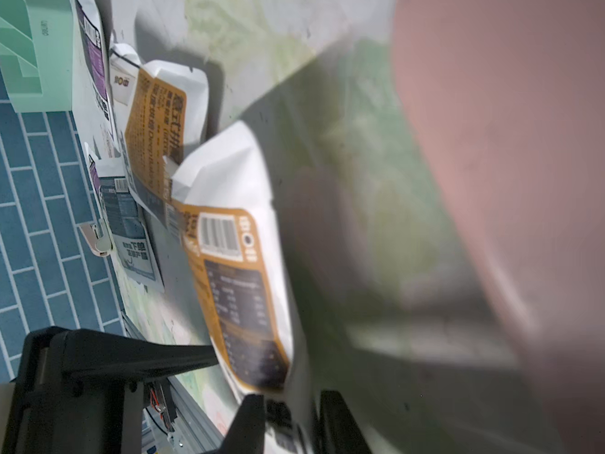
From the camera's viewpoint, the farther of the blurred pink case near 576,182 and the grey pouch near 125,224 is the grey pouch.
